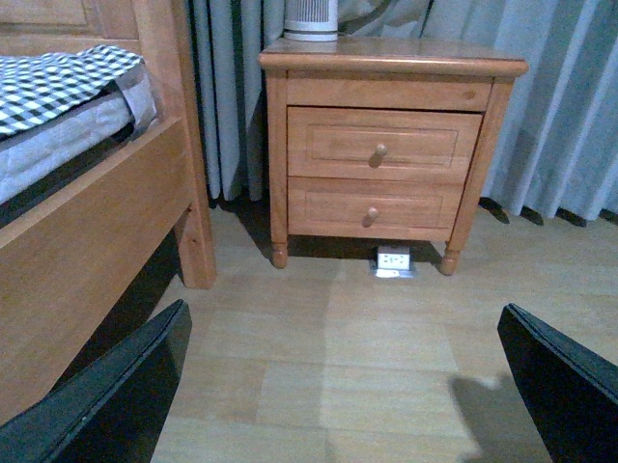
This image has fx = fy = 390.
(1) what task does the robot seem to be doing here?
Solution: Unclear, maybe moving around a bedroom
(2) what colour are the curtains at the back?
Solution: The curtains are a greyish blue.
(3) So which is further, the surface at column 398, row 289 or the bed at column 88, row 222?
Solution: the surface at column 398, row 289
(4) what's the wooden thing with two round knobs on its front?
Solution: It's a nightstand or small cabinet with drawers.
